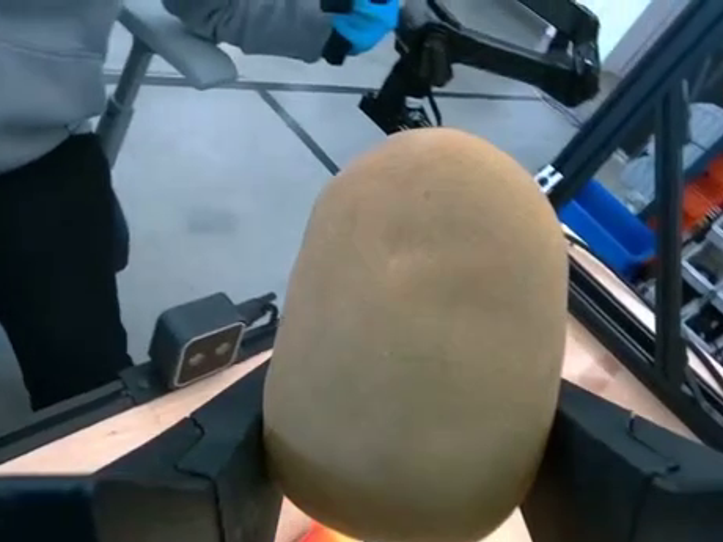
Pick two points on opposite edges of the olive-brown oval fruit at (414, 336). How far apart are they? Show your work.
Actual size ≈ 4.4 cm
Edges: (285, 305), (561, 372)
Size in the image = √((561 − 285)² + (372 − 305)²) = 284 px
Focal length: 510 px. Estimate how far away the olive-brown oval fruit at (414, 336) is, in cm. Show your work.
Depth = focal length × actual size ÷ size in the image = 510 × 4.4 ÷ 284 = 7.9 cm
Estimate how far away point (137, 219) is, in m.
1.540
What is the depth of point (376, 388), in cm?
7.2
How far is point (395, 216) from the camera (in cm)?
7.6
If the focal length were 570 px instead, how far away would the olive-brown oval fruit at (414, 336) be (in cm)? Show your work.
Depth = focal length × actual size ÷ size in the image = 570 × 4.4 ÷ 284 = 8.8 cm
